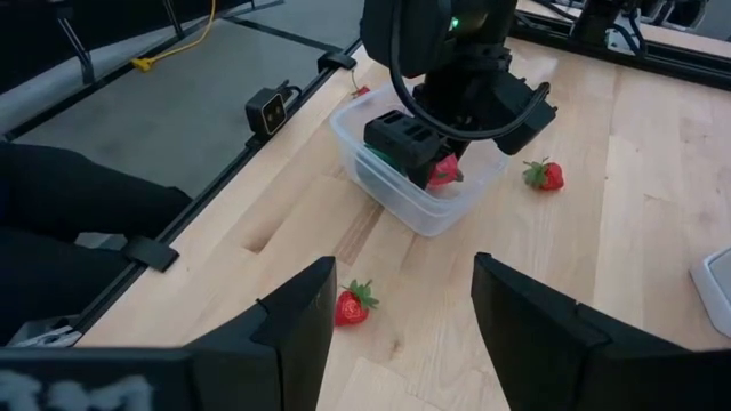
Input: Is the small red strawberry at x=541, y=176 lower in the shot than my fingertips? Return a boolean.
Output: False.
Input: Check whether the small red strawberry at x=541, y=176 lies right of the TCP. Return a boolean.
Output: True
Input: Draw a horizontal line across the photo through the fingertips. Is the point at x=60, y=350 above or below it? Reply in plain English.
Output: In the photo, the point at x=60, y=350 is below the fingertips.
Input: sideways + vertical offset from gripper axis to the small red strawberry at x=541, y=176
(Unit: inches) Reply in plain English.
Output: The alignment correction needed for the small red strawberry at x=541, y=176 in the gripper's own frame is 7.8 inches right and 2.5 inches down.
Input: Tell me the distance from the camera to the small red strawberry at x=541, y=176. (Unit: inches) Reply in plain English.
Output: The estimated depth of the small red strawberry at x=541, y=176 from the camera is 17.3 inches.
